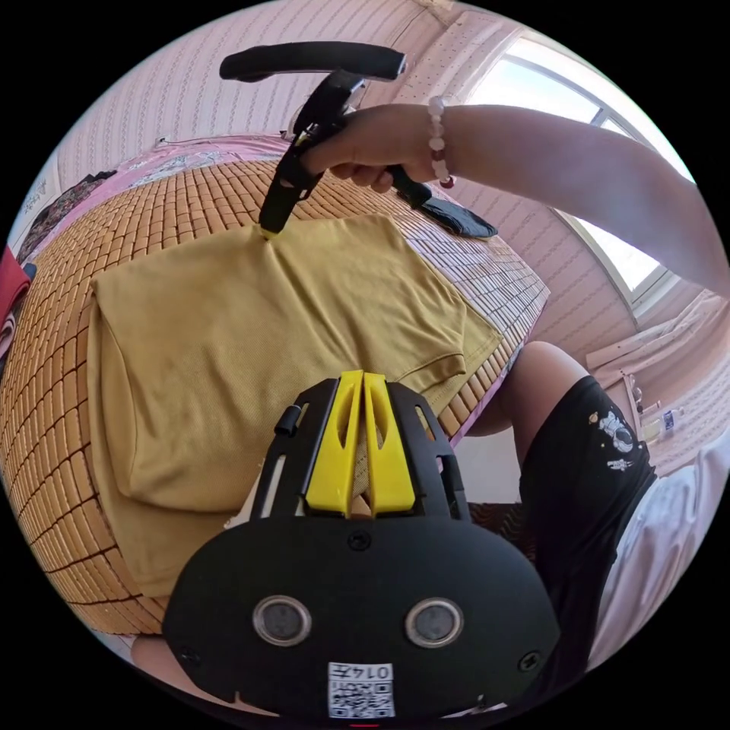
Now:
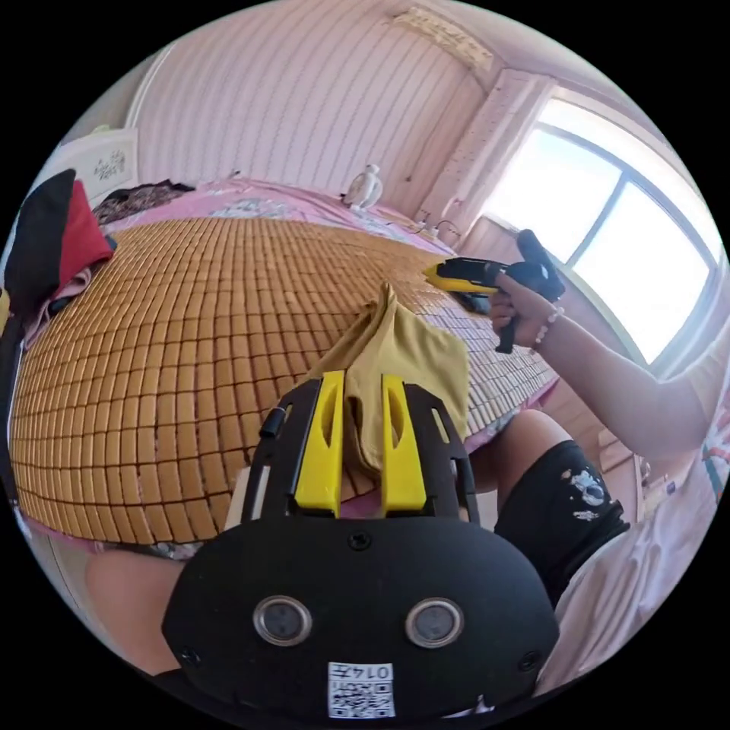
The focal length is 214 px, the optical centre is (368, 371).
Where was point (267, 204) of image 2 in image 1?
[194, 156]
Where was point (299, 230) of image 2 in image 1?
[232, 170]
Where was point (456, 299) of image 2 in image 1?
[435, 222]
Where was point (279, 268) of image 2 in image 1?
[209, 213]
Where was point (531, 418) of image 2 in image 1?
[541, 353]
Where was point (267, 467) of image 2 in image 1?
on the gripper
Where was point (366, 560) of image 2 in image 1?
on the gripper
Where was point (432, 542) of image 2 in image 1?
on the gripper
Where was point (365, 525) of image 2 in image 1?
on the gripper
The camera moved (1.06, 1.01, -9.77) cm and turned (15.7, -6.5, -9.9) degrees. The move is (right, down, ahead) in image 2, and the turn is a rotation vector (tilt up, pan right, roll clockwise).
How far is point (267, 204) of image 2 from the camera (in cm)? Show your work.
Match in image 1: (194, 156)
Lens distortion: too large to triangulate
Estimated depth ~ 72.5 cm
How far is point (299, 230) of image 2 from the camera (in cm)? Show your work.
Match in image 1: (232, 170)
Lens distortion: too large to triangulate
Estimated depth ~ 59.3 cm
